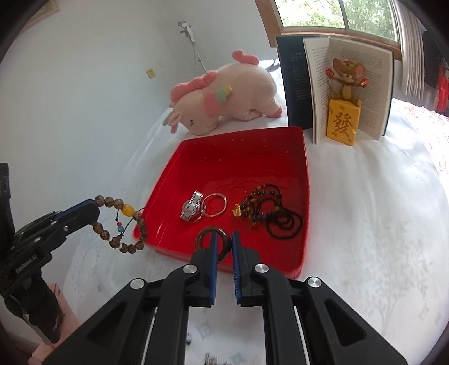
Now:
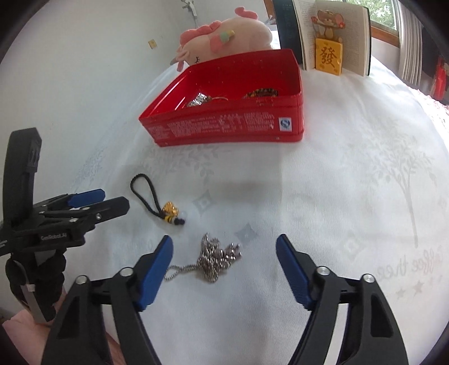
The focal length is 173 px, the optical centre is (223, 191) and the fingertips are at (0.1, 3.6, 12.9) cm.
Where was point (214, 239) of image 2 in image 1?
[213, 358]
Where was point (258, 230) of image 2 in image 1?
[247, 358]
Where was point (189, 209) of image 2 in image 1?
[193, 332]
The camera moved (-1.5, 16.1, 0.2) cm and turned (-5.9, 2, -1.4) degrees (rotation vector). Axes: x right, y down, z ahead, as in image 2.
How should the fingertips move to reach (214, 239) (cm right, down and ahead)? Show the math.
Same point in image 1: (213, 358)
Lens distortion: too large to triangulate
Depth ≈ 17.1 cm
Right of the camera ≈ -1.0 cm
Down from the camera ≈ 4.9 cm
From the fingertips = (right, down, depth) − fingertips = (-1.0, 4.9, 17.1) − (0.1, 3.6, 12.9) = (-1.1, 1.3, 4.2) cm
Between the fingers? no
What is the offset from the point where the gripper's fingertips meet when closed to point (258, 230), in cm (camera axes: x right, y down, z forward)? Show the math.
Same point in image 1: (247, 358)
Lens distortion: too large to triangulate
Depth ≈ 16.1 cm
Right of the camera ≈ 3.4 cm
Down from the camera ≈ 3.8 cm
From the fingertips = (right, down, depth) − fingertips = (3.4, 3.8, 16.1) − (0.1, 3.6, 12.9) = (3.3, 0.2, 3.2) cm
Between the fingers? no
